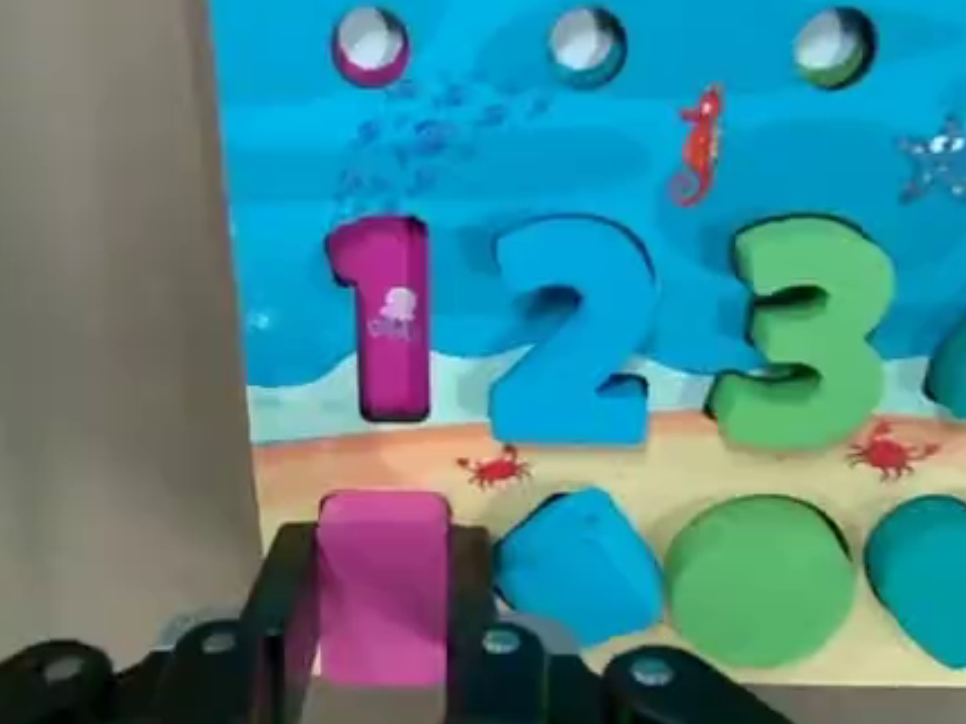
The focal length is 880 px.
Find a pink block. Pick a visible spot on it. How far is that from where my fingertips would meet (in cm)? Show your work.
Where the fingertips would meet: pixel (386, 571), depth ≈ 15.6 cm
Pink block: pixel (384, 585), depth ≈ 14.6 cm
Ahead = object depth - fingertip depth = 14.6 - 15.6 = -1.0 cm
Right of the fingertips ≈ 0.0 cm
Down from the fingertips ≈ -0.1 cm
Total distance = sqrt(ahead^2 + right^2 + down^2) = sqrt((-1.0)^2 + 0.0^2 + (-0.1)^2) = 1.0 cm
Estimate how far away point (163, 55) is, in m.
0.139
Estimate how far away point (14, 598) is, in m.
0.178
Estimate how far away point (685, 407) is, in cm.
14.9
